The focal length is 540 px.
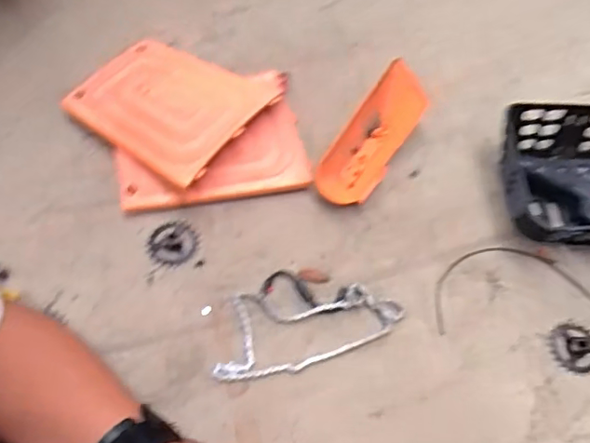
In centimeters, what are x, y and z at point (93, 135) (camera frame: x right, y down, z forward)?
(-38.0, -16.2, 102.1)

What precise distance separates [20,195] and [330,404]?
24.93 inches

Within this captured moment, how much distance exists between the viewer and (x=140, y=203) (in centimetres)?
94.7

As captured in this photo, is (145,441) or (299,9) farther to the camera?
(299,9)

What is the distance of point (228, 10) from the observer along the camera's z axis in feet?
3.982

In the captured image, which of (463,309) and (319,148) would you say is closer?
(463,309)

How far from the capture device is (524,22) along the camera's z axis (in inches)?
48.37

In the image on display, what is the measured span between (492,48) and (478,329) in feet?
2.157

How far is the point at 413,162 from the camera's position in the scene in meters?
1.042

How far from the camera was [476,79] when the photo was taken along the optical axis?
117.9 centimetres

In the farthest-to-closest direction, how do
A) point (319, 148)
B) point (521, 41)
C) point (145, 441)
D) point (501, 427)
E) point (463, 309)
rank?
point (521, 41), point (319, 148), point (463, 309), point (501, 427), point (145, 441)

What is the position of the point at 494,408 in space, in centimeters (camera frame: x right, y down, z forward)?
(30.8, 28.8, 83.7)

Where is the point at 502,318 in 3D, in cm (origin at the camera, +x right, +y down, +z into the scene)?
(34.9, 16.4, 91.3)

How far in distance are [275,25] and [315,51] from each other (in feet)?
0.332

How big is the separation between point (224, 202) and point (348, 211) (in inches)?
8.72

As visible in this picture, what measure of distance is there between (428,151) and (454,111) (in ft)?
0.438

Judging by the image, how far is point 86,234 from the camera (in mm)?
919

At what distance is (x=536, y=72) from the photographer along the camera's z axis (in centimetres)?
118.1

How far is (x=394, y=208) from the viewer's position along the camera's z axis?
3.277 feet

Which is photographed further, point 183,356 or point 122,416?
point 183,356

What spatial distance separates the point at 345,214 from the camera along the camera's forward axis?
0.965 m

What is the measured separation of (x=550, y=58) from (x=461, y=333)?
0.686 metres

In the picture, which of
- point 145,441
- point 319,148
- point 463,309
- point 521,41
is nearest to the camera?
point 145,441
